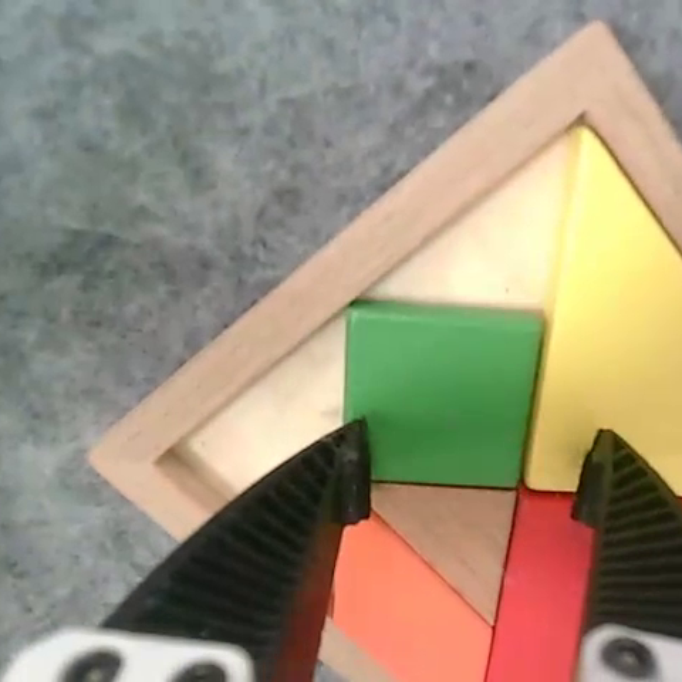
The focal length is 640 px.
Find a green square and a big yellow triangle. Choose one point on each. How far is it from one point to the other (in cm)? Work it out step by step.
Green square: at (445, 394), depth ≈ 12.7 cm
Big yellow triangle: at (655, 370), depth ≈ 12.7 cm
Offset in the image plane ≈ 4.1 cm
Depth offset = 12.7 - 12.7 = 0.0 cm
Total distance = √(offset in the image plane² + depth offset²) = √(4.1² + 0.0²) = 4.1 cm
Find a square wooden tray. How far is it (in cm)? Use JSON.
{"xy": [387, 242], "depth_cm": 11.8}
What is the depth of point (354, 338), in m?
0.12
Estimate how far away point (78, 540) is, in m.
0.15
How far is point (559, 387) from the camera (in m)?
0.13
